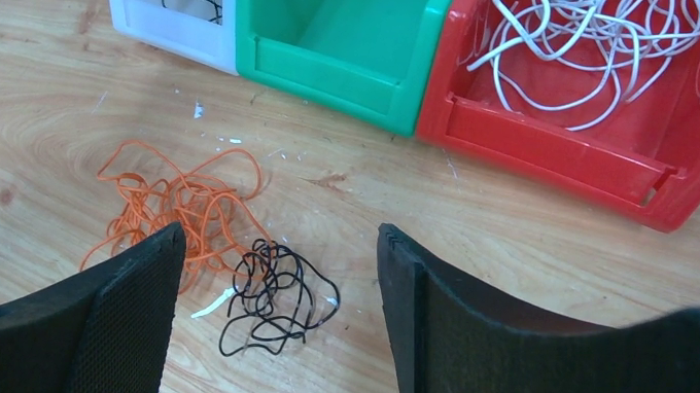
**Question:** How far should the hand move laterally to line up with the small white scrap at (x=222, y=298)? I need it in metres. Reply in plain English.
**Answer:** With respect to the gripper tips, the lateral displacement of the small white scrap at (x=222, y=298) is 0.040 metres left.

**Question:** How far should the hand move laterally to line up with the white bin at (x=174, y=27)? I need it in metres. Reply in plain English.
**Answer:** With respect to the gripper tips, the lateral displacement of the white bin at (x=174, y=27) is 0.080 metres left.

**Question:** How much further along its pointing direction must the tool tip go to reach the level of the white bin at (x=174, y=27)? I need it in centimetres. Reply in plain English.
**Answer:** Projected onto the approach axis, the distance from the fingertips to the white bin at (x=174, y=27) comes to 19.1 centimetres.

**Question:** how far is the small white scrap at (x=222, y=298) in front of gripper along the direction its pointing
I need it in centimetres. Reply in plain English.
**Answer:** Along the tool axis, the small white scrap at (x=222, y=298) sits beyond the tool tip by 3.5 centimetres.

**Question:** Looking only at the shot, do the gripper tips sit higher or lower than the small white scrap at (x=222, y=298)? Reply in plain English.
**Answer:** In the shot, the gripper tips appear higher than the small white scrap at (x=222, y=298).

